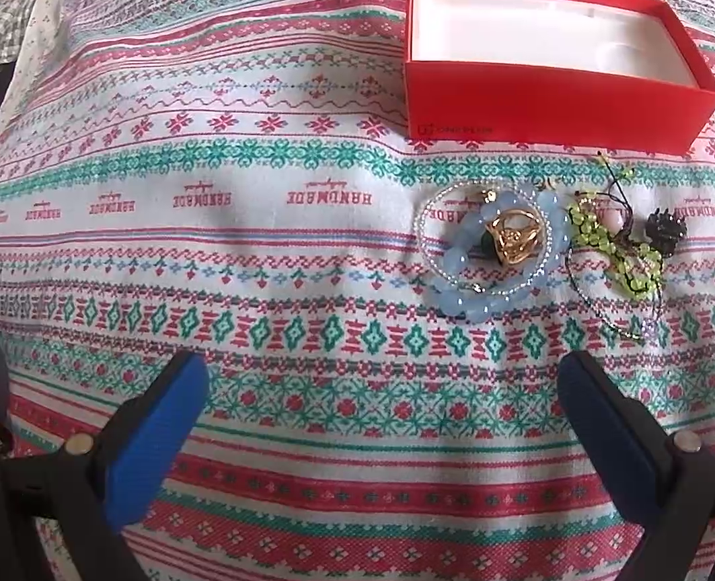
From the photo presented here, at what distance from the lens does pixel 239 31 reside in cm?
25.1

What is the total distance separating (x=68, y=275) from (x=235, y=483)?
0.533 ft

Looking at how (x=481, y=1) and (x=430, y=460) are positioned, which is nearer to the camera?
(x=430, y=460)

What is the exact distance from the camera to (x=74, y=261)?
0.214 m

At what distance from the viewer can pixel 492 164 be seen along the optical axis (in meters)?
0.205

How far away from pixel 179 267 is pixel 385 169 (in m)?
0.119

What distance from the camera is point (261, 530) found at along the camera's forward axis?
15.1cm

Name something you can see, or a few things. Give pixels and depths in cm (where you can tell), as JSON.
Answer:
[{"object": "open red box", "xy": [551, 110], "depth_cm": 18.2}, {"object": "green bead string", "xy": [619, 252]}, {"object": "gold ring", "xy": [515, 235]}, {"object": "pale blue bead bracelet", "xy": [467, 296]}]

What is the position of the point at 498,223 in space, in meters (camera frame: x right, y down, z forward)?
(0.067, -0.031, 0.187)

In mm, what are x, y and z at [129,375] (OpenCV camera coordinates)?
(-115, 46, 184)

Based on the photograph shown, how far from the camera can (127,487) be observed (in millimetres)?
68

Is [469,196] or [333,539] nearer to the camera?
[333,539]

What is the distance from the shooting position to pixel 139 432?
7.7 cm

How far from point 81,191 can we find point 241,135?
125 millimetres

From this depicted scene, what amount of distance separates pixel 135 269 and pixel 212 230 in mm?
51

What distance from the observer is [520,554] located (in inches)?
5.19

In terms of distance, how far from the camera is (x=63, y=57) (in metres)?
0.311

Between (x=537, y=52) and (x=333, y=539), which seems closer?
(x=333, y=539)
